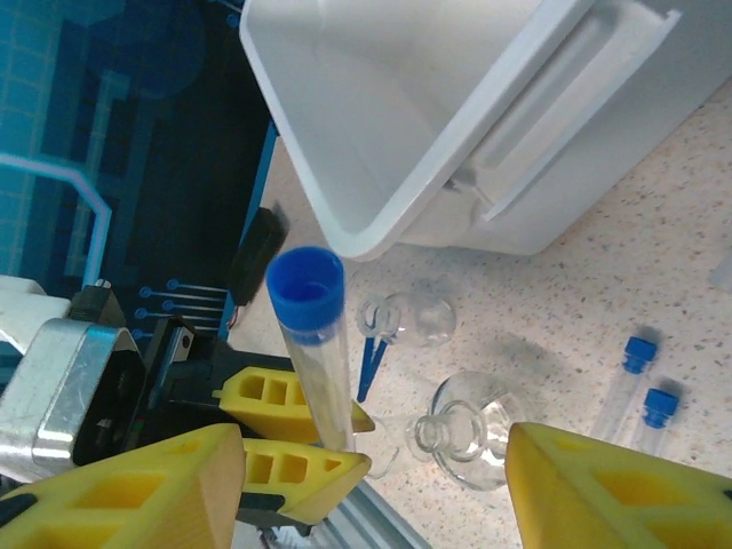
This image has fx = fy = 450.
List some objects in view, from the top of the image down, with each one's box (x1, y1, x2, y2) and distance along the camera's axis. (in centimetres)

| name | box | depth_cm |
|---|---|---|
| white plastic bin | [240, 0, 679, 260] | 43.5 |
| black plastic object | [228, 208, 286, 305] | 63.6 |
| black plastic object | [67, 286, 126, 328] | 14.2 |
| clear glass flask | [357, 292, 456, 348] | 37.2 |
| black plastic object | [141, 316, 215, 409] | 19.8 |
| black plastic object | [72, 350, 145, 467] | 14.5 |
| clear glass flask | [356, 372, 538, 491] | 28.9 |

